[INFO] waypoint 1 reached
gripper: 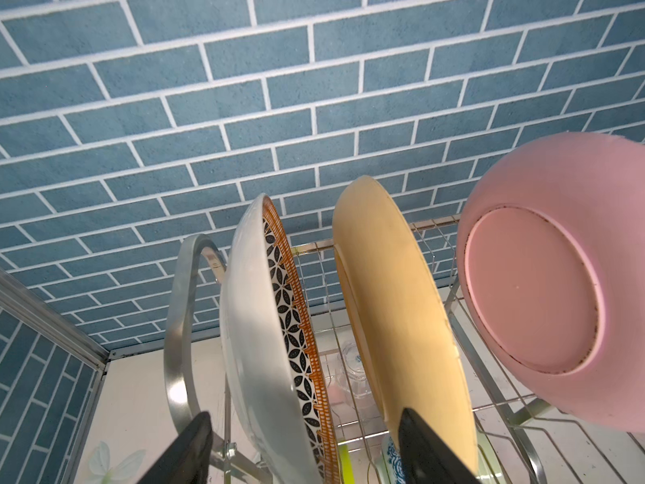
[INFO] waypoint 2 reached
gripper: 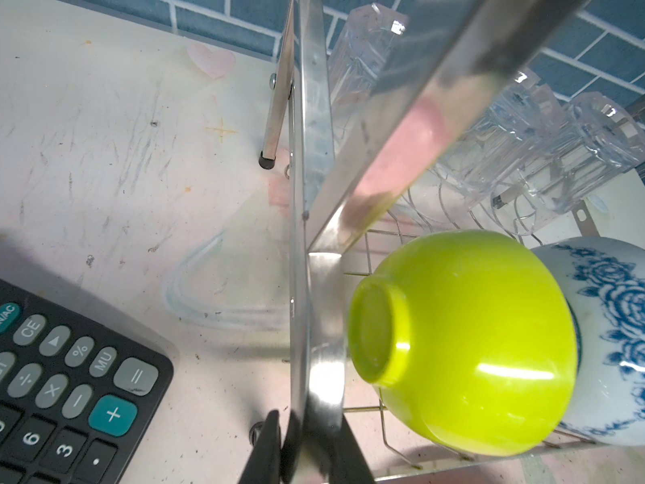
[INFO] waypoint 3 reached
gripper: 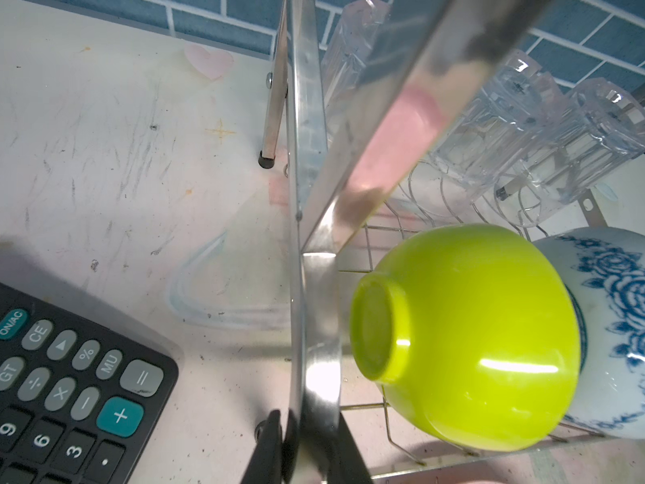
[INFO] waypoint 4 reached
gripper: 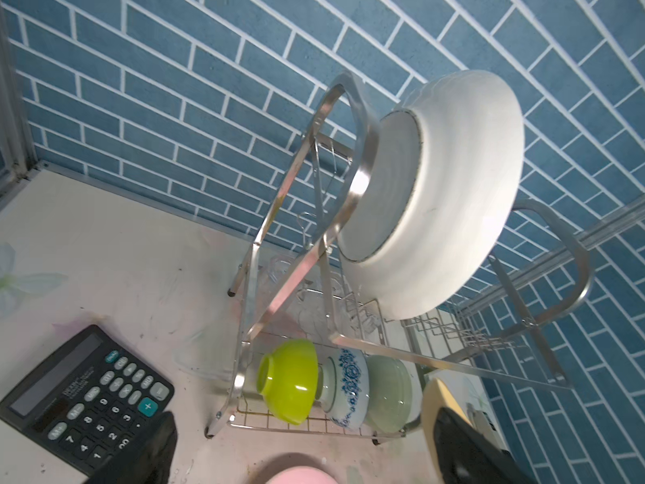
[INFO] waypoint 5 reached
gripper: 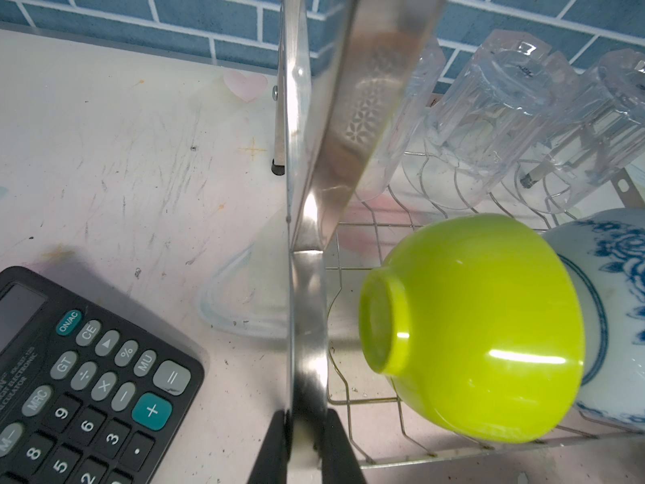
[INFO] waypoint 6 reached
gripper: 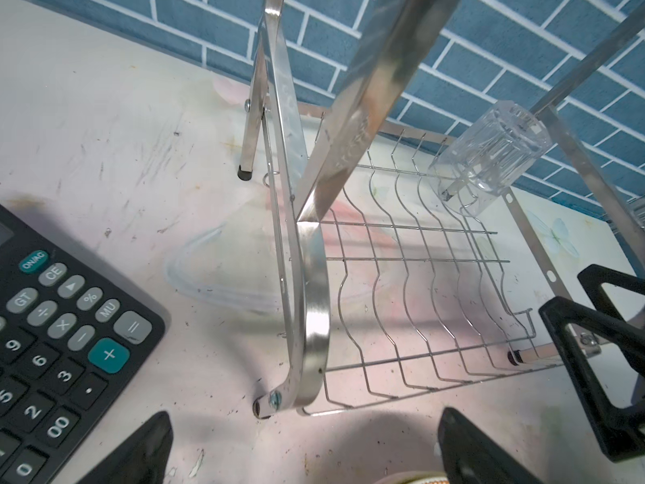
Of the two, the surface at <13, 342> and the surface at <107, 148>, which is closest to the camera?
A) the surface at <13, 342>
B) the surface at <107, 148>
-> A
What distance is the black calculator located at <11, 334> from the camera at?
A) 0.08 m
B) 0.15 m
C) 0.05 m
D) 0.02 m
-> B
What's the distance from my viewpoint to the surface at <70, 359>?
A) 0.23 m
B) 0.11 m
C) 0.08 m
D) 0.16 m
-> D
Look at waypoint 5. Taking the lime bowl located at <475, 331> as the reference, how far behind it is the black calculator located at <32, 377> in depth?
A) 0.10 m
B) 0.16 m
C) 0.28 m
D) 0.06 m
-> D
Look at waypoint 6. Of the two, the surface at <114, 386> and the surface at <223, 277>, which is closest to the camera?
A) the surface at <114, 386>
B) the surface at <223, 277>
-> A
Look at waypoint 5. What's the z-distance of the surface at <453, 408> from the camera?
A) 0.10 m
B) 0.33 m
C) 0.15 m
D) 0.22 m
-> A
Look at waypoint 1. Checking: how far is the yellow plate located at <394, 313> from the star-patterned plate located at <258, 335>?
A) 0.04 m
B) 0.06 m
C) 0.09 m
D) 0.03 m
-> B
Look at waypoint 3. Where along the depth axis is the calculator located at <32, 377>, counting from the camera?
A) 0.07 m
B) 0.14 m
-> B
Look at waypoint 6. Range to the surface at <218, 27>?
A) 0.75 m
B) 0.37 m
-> B
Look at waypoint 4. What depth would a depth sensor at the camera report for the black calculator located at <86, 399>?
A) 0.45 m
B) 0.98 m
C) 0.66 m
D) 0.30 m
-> D
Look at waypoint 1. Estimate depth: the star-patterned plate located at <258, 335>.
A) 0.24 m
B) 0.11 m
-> B
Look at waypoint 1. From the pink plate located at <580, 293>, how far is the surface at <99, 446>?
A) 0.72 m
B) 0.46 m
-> A
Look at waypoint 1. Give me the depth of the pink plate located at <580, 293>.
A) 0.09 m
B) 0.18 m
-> B
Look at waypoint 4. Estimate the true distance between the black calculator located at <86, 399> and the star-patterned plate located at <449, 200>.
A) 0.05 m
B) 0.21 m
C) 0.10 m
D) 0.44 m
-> D
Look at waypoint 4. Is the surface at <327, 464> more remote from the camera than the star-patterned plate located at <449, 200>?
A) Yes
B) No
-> A
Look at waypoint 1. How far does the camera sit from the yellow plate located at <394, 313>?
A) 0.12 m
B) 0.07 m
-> A
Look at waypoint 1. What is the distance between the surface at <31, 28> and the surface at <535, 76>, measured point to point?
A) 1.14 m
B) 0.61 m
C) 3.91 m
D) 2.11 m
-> B
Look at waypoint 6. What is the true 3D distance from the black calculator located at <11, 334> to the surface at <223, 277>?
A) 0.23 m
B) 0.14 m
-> B
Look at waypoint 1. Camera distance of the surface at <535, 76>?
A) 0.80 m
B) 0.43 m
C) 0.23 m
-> B
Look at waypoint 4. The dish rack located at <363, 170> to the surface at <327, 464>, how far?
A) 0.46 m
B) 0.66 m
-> A
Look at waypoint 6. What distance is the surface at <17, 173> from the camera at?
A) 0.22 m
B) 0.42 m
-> A
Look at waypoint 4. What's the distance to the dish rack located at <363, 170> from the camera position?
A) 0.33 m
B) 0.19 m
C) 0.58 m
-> B
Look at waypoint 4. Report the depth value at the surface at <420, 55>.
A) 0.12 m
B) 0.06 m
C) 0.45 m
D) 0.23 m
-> C
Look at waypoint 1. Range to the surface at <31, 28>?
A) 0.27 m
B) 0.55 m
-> A
